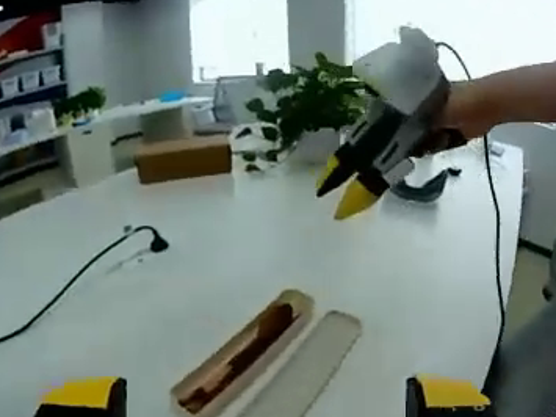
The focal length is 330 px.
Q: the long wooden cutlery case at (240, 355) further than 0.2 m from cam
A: Yes
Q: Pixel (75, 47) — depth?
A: 4.36 m
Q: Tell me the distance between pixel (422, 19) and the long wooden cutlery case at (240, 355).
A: 2.68 m
